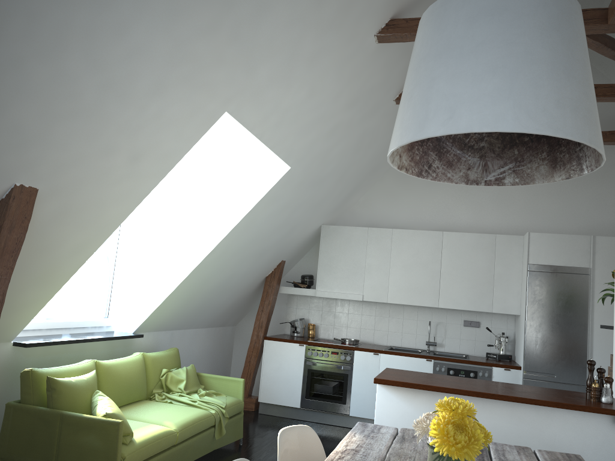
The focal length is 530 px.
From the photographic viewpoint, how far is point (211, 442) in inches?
176

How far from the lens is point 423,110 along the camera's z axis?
1.66 meters

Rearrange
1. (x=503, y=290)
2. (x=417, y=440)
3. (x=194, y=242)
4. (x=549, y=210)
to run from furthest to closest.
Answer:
(x=549, y=210) → (x=503, y=290) → (x=194, y=242) → (x=417, y=440)

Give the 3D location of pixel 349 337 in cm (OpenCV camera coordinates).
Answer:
(54, 139, 693)

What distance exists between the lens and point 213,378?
5179mm

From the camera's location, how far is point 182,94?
303 centimetres

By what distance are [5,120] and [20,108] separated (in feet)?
0.26

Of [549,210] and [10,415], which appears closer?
[10,415]

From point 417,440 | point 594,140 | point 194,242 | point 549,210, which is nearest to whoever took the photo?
point 594,140

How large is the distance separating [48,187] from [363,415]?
4.43 metres

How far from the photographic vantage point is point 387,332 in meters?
6.81

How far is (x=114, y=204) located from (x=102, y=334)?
5.84ft

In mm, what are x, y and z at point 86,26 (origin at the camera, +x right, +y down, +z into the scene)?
(-943, -869, 2270)

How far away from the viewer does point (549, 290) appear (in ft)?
18.6

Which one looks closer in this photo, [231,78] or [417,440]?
[417,440]

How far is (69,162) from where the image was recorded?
110 inches

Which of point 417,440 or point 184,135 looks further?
point 184,135

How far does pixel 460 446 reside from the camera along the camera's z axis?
5.39 feet

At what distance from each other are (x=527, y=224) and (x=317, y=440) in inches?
190

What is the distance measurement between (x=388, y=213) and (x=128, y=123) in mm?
4625

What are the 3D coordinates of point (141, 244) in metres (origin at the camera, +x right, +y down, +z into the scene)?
(-1.60, 0.13, 5.12)

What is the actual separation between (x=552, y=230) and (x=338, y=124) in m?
3.27

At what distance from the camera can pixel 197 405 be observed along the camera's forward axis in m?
4.49
